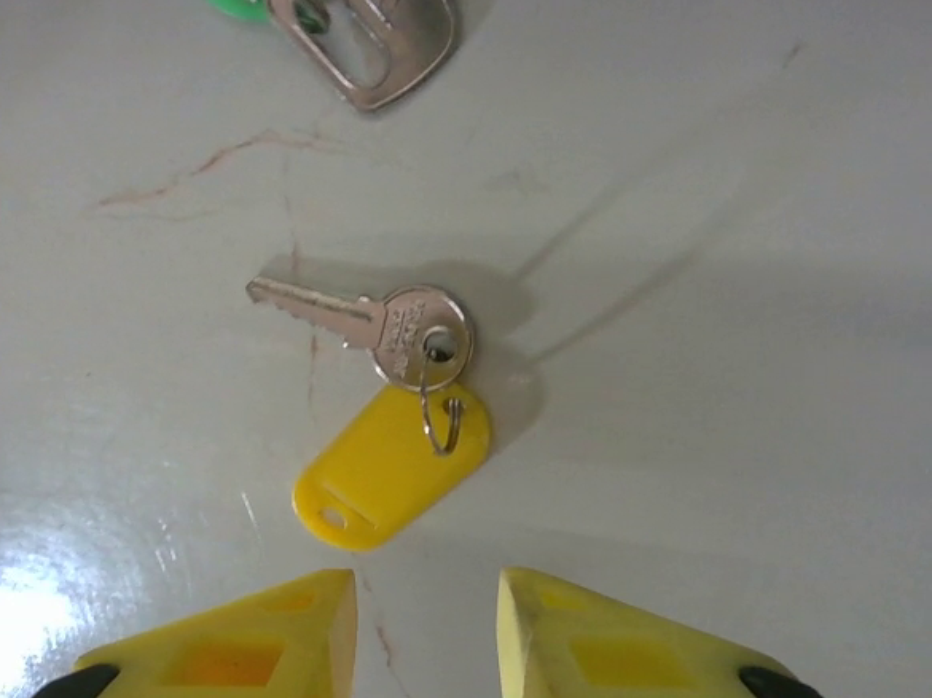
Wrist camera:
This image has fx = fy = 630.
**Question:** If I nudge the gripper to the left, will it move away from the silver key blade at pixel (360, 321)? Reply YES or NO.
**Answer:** NO

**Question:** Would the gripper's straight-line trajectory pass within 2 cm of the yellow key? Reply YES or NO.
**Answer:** YES

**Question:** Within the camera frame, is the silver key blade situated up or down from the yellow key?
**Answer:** Up

